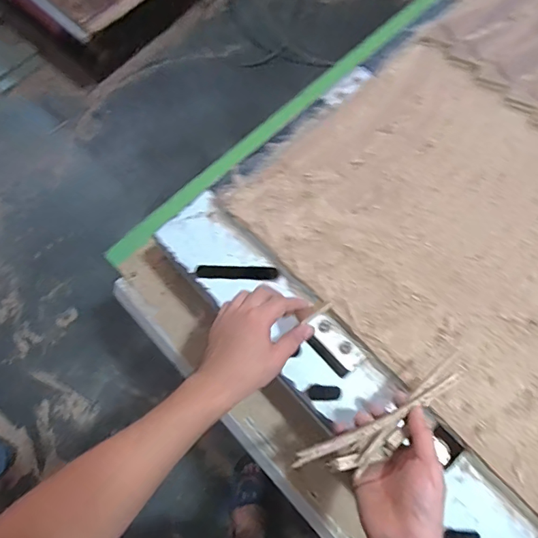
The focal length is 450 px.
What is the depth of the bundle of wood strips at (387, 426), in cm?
51.0
